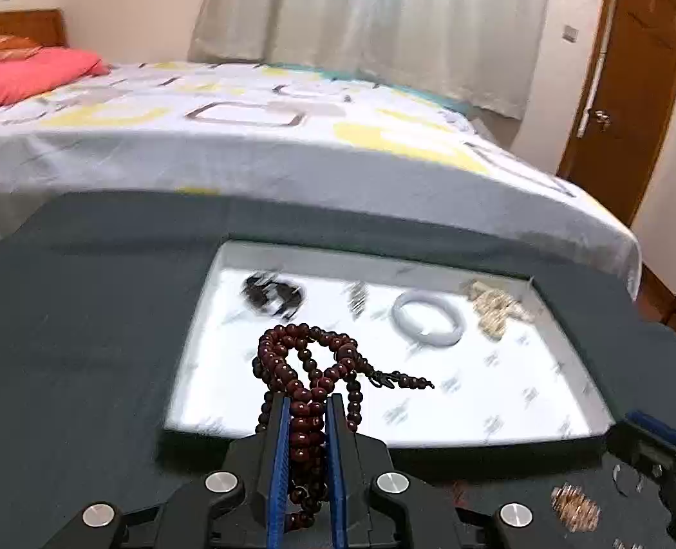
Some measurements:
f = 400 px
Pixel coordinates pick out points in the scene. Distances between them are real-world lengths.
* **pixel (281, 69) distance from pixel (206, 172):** 132.3 cm
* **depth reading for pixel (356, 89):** 144.2 cm
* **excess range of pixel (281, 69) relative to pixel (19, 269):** 131.8 cm
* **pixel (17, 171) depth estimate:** 50.9 cm
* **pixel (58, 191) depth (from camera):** 52.4 cm
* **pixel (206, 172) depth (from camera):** 55.2 cm
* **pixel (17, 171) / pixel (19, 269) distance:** 36.4 cm
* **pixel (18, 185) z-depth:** 51.3 cm
